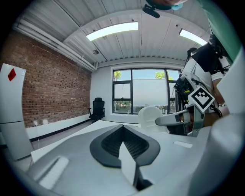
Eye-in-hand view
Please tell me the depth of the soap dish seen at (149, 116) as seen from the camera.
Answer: About 0.19 meters
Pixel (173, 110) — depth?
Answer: About 2.13 meters
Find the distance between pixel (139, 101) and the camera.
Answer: About 2.49 meters
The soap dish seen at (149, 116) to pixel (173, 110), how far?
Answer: About 3.06 meters
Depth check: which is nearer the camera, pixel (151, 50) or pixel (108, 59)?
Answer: Pixel (151, 50)
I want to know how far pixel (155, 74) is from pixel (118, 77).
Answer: About 1.78 meters
